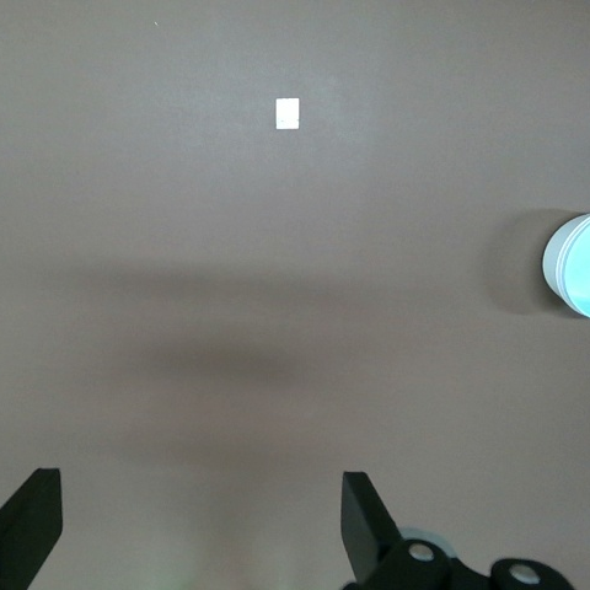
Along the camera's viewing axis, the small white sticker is 492 mm out.
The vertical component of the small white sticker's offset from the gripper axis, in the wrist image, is 230 mm up.
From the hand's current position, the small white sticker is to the right.
